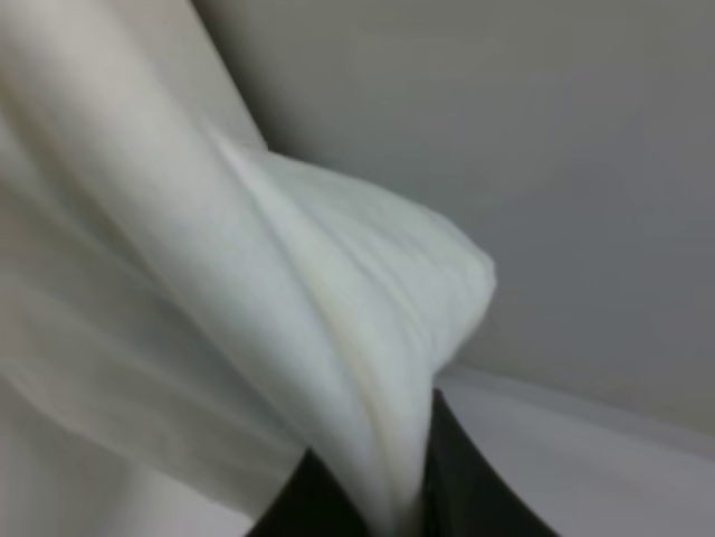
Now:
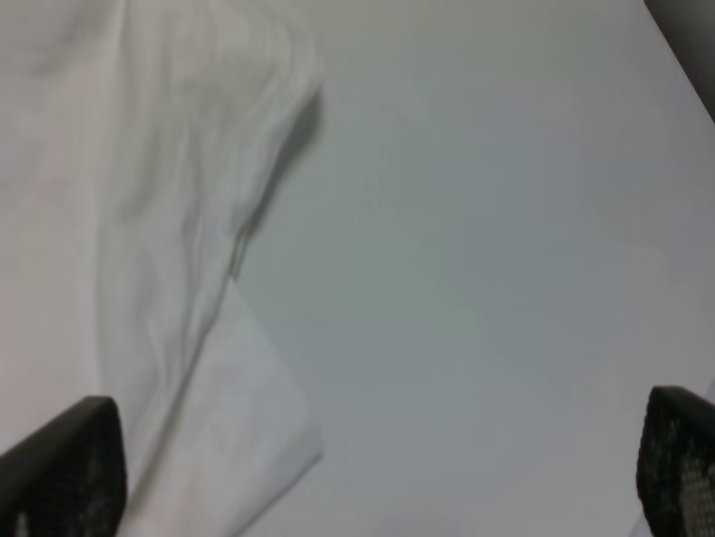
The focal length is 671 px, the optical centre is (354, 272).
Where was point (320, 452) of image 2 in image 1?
out of view
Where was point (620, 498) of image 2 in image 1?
out of view
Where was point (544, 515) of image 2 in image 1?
out of view
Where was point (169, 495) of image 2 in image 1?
out of view
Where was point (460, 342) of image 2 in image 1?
out of view
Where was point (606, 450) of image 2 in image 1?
out of view
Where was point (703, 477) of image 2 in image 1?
on the gripper
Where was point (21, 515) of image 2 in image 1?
on the gripper
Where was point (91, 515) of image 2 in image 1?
on the gripper
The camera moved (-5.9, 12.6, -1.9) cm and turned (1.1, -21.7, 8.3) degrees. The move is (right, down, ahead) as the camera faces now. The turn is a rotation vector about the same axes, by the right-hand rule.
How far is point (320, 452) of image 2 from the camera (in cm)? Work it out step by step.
In image 1: out of view, so can't triangulate
Estimated depth ~ 31.1 cm
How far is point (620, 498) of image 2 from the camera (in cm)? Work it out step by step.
In image 1: out of view, so can't triangulate
Estimated depth ~ 42.7 cm
